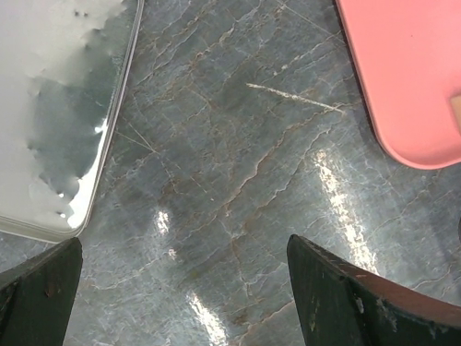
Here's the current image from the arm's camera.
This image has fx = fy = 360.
- To centre the pink tray @ (410, 26) by trimming the frame, which side should I trim, right or left?
- Left
- Is the right half of the image free of the shiny metal lid @ (7, 69)?
- Yes
- Which way should the wrist camera pan, left or right, to push the pink tray @ (410, 26) out of the image soonest?
- Left
- To get rid of the shiny metal lid @ (7, 69) with a single half-width crop, which side should I cut away, right or left?
- Left
